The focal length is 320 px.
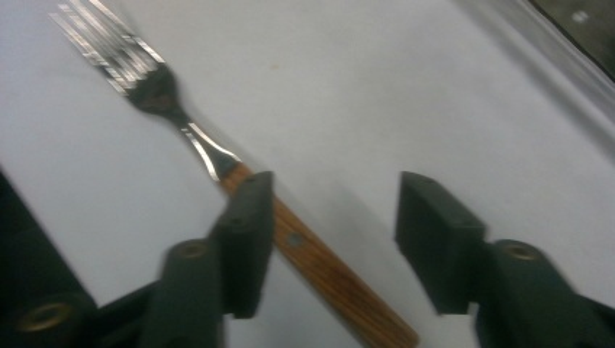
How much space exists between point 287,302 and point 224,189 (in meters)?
0.055

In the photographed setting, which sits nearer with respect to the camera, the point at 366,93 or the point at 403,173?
the point at 403,173

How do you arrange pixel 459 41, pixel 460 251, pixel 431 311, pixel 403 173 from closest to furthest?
pixel 460 251 → pixel 403 173 → pixel 431 311 → pixel 459 41

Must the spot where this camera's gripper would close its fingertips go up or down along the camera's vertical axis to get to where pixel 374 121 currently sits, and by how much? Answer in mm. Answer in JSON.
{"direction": "up", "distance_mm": 31}

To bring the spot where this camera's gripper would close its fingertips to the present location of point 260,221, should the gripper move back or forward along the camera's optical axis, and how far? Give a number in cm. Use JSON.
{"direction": "back", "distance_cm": 3.5}

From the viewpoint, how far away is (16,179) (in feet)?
0.466

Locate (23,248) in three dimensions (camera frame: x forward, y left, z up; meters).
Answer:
(0.137, 0.124, -0.033)

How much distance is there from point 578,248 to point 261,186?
137mm

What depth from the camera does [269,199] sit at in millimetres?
91

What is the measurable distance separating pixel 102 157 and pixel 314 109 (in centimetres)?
9.9

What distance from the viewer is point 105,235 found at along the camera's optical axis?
137 mm

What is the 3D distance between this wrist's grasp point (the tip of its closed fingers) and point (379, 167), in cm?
3.7

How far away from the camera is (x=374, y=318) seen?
0.128 m

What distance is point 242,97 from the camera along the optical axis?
0.482 feet

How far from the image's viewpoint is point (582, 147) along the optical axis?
139 mm

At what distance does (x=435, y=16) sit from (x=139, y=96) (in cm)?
14.5

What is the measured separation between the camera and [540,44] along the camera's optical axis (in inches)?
5.80

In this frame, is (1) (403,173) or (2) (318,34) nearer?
(1) (403,173)

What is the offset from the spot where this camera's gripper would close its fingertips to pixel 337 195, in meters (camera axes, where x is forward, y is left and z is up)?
(0.026, -0.004, -0.003)

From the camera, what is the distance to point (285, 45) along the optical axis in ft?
0.495

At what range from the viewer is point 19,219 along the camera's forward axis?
0.456 ft

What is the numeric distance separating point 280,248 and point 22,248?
11.4 centimetres

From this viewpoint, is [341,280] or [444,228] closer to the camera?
[444,228]

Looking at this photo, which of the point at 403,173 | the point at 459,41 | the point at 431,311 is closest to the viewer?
the point at 403,173

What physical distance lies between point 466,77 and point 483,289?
0.369ft

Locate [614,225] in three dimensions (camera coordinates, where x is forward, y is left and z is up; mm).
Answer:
(133, -130, -22)

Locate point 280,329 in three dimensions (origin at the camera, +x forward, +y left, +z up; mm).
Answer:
(129, 11, -64)
